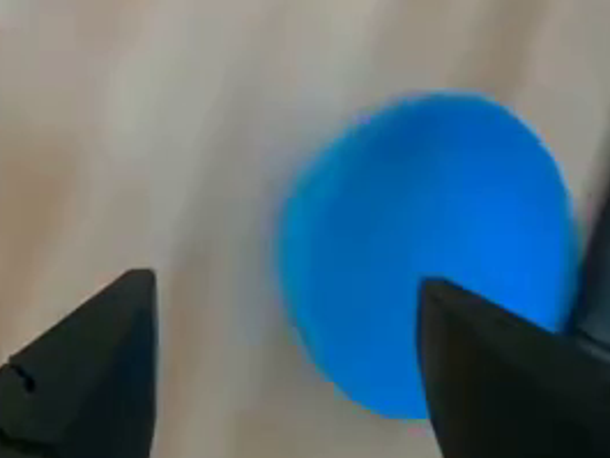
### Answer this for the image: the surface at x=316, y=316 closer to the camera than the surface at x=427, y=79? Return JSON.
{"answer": true}

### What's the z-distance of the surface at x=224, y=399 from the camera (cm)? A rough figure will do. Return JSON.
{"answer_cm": 30}

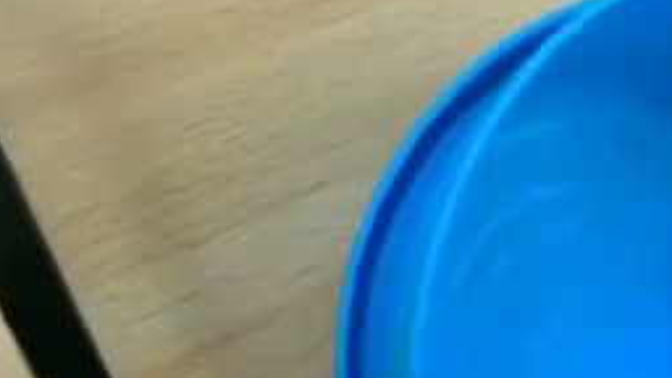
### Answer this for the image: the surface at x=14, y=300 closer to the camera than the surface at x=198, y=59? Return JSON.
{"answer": true}

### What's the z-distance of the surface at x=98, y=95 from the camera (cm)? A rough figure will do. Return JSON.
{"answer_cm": 17}

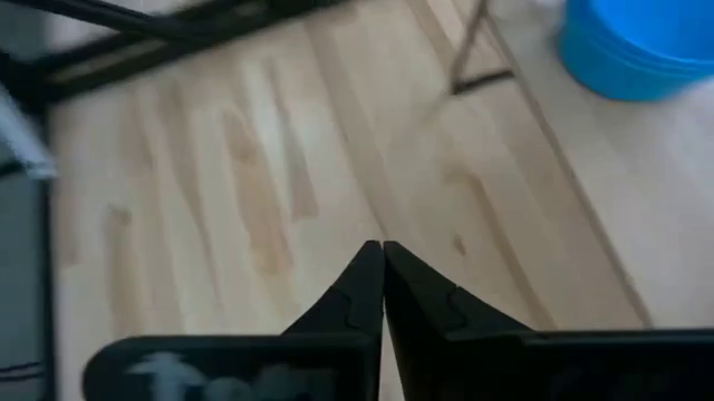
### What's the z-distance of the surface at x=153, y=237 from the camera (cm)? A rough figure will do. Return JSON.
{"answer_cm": 42}

